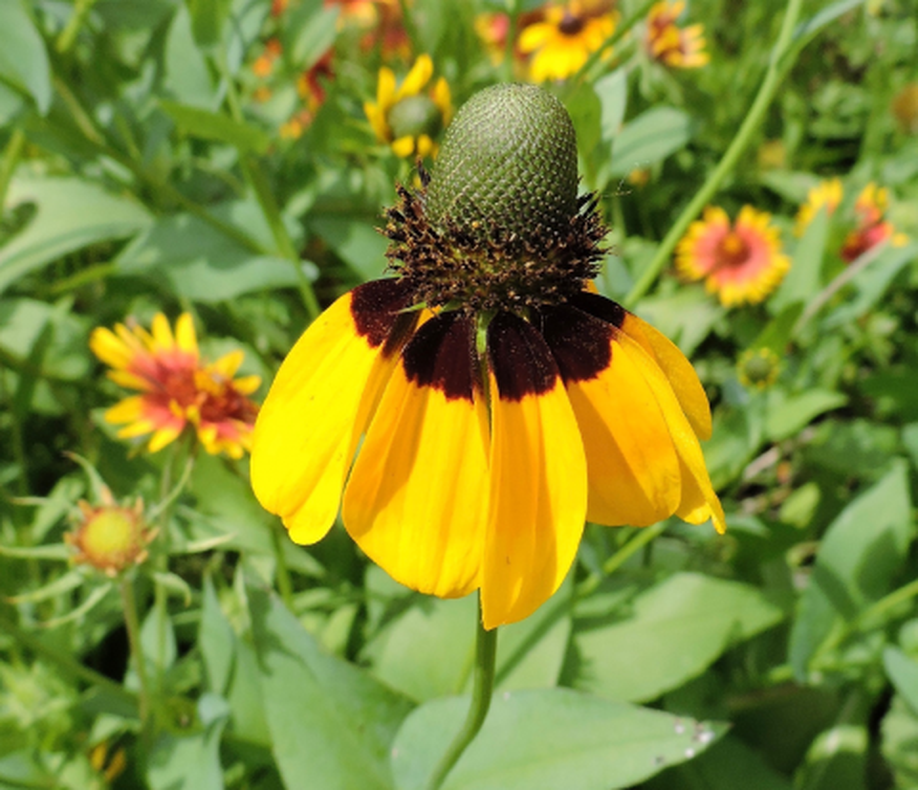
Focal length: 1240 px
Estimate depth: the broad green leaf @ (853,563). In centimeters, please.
19 cm
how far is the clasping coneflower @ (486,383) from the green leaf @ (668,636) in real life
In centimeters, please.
7 cm
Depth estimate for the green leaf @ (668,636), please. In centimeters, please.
18 cm
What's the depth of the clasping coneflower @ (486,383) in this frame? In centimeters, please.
12 cm
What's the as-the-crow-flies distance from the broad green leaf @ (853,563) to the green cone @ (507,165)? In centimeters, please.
10 cm
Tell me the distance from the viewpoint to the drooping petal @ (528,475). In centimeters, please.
12 cm
